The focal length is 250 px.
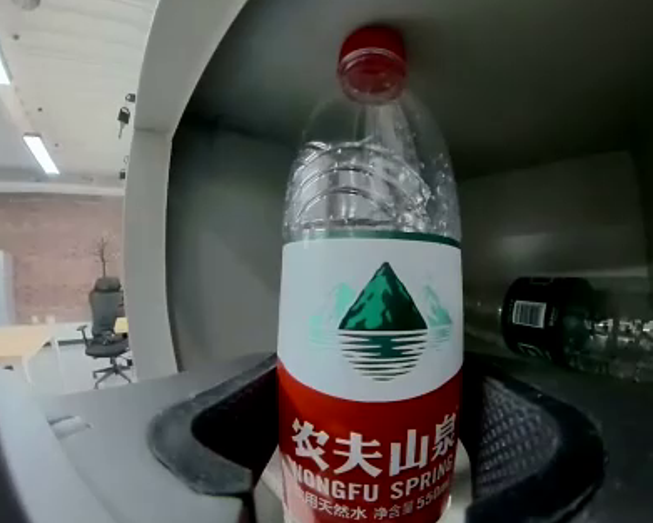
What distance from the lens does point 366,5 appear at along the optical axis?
71 millimetres

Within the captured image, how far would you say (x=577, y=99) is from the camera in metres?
0.10

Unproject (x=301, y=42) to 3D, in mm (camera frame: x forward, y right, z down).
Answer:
(95, -16, -103)

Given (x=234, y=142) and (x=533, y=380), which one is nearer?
(x=533, y=380)

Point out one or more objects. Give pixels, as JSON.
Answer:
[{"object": "clear water bottle", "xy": [374, 345]}]

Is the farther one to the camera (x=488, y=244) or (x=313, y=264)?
(x=488, y=244)

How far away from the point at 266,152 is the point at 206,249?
95 millimetres

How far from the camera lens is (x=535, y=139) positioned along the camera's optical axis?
0.568ft

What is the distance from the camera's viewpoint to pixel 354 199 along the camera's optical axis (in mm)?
76

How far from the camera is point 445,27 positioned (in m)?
0.08

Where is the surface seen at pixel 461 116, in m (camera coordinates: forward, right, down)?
(0.152, 0.100, -0.109)

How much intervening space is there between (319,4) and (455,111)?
0.12 metres

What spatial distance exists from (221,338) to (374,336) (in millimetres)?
158

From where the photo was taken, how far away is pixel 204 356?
7.15 inches

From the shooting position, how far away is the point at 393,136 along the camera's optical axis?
0.08 meters

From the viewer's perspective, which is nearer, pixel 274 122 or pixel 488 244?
pixel 274 122

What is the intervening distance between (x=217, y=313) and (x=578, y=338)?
0.973 feet

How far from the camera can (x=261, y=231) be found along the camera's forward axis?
0.21 meters
